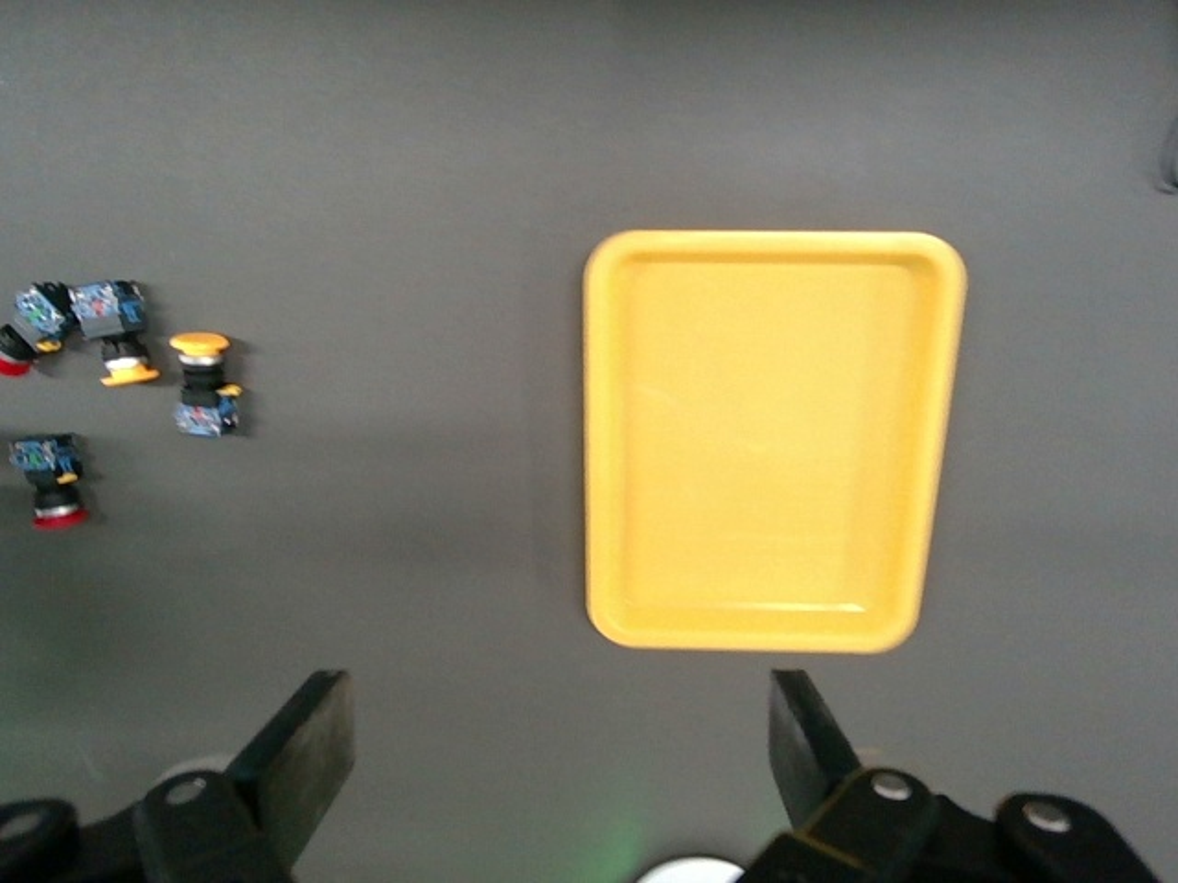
1. Determine the physical width of the yellow tray.
Around 10.7 inches
2. What depth would a depth sensor at the camera report for the yellow tray?
Around 22.3 inches
